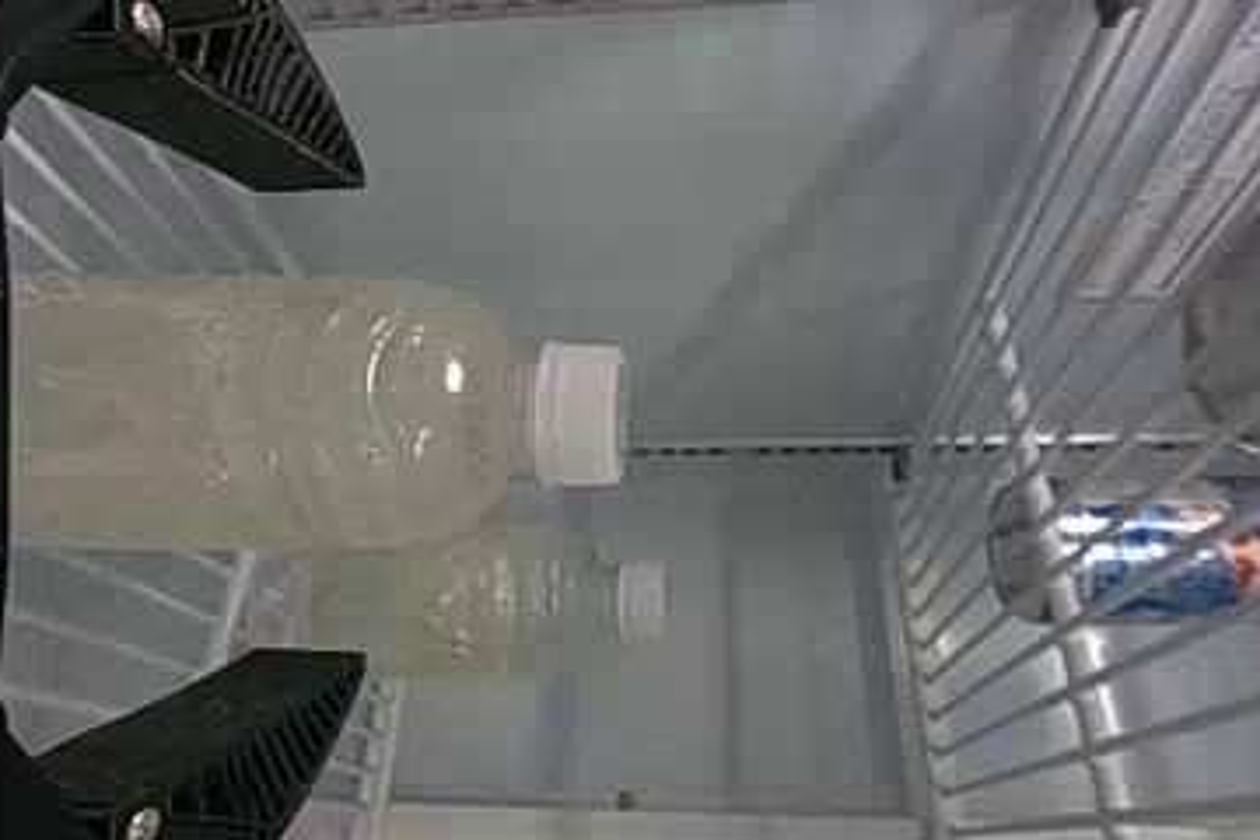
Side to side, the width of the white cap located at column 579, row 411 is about 1.9 cm.
